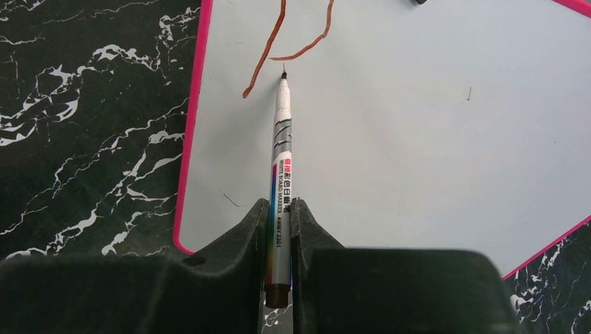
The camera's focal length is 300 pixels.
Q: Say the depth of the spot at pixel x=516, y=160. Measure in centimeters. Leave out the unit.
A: 25.7
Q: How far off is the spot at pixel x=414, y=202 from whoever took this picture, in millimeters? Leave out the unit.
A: 281
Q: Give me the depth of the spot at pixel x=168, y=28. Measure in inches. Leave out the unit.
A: 13.7
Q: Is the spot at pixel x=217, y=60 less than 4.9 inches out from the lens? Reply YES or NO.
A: NO
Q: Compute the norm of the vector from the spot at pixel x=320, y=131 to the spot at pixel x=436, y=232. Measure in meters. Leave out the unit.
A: 0.185
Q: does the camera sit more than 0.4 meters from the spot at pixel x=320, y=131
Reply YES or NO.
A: NO
